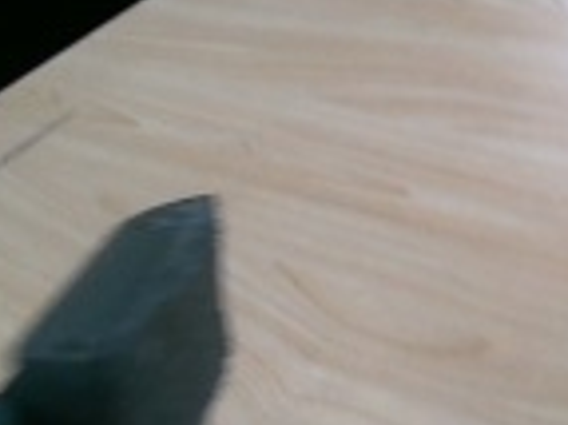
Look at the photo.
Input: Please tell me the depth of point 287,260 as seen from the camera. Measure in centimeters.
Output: I'd say 35.1 cm.
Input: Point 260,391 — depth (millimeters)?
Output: Depth: 301 mm.
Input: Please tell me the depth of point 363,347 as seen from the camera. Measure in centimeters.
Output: It's roughly 30.2 cm from the lens.
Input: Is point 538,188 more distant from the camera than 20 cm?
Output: yes
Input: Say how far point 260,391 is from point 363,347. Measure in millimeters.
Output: Best guess: 38 mm.
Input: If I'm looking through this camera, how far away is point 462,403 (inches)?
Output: Maybe 10.6 in.
